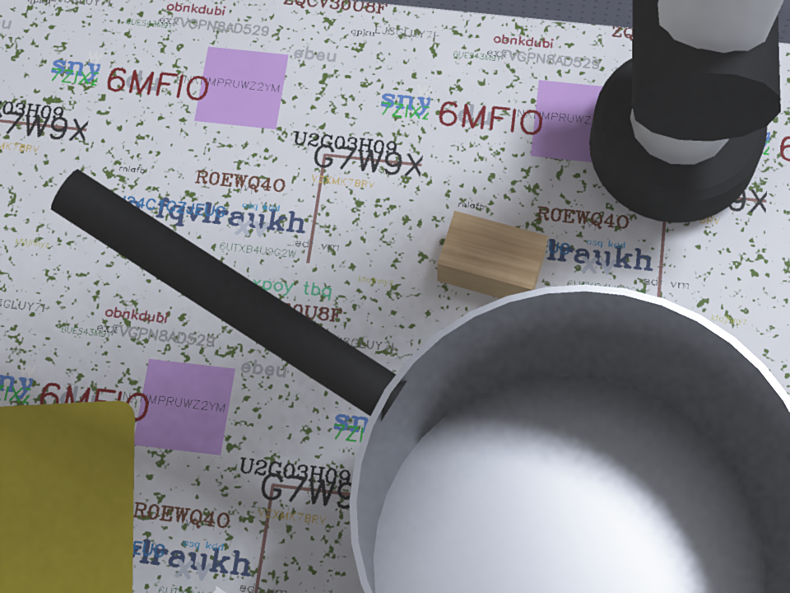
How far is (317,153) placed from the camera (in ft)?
2.897

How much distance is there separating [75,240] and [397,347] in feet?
0.589

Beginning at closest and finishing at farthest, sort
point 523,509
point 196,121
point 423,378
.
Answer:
point 423,378 → point 523,509 → point 196,121

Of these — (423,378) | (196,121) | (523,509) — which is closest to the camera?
(423,378)

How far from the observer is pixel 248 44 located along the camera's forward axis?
90.7 centimetres

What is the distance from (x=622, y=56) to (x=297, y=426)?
0.269 m

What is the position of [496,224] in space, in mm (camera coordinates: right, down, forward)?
(51, -36, 840)

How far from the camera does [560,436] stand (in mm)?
820

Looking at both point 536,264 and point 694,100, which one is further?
point 536,264

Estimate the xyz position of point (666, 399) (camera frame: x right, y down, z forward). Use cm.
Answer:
(13.4, 5.1, 81.7)

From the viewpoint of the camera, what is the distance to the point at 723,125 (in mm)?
771

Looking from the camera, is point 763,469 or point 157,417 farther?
point 157,417

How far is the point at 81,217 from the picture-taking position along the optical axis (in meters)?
0.721

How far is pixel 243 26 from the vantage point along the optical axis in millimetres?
912

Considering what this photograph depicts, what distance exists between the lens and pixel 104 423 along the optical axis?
832 millimetres

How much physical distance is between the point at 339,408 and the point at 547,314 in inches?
5.32

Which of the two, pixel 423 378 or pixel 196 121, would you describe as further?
pixel 196 121

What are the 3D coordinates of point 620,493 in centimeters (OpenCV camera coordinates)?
(11.0, 9.6, 80.9)

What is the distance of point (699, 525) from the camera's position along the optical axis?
0.802 metres

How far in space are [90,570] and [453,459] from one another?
18.4 cm

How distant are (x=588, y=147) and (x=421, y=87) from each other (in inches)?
3.78

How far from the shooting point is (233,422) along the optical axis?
0.831 metres

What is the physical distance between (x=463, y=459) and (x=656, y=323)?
0.426ft
